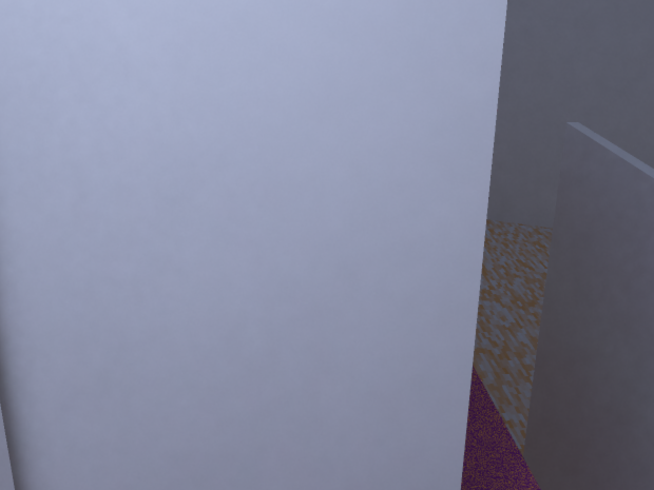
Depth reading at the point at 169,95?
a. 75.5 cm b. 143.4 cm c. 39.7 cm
c.
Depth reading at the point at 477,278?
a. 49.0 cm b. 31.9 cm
a.
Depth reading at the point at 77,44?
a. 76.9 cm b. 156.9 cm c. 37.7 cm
c.
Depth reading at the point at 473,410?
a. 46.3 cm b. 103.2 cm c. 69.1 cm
b.
